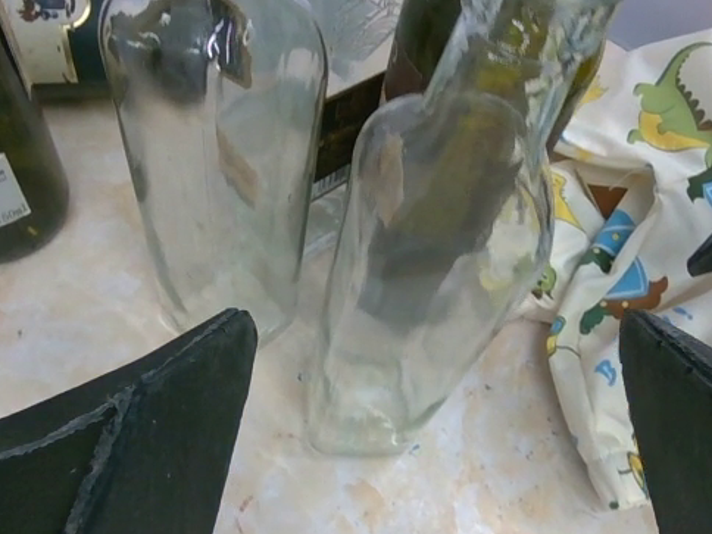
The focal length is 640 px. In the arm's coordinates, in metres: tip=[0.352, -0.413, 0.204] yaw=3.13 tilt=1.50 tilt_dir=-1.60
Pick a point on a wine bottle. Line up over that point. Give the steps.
Wine bottle: at (430, 5)
Spot straight below the gripper: (358, 516)
Error right in the image ≈ -0.002 m
Error up in the image ≈ 0.118 m
Image right, in the arm's axes = (cos(yaw), sin(yaw)) = (cos(3.13), sin(3.13)) = (-1.000, 0.012)
Image up, in the arm's axes = (-sin(yaw), cos(yaw)) = (-0.012, -1.000)
Move = error right · image right + error up · image up = -0.002 · (-1.000, 0.012) + 0.118 · (-0.012, -1.000) = (0.001, -0.118) m
Target = tip + move = (0.352, -0.413) + (0.001, -0.118) = (0.353, -0.531) m
Length of the move = √(0.001² + (-0.118)²) = 0.118 m
Already lined up (within 0.02 m)? 0.118 ≥ 0.02, so no
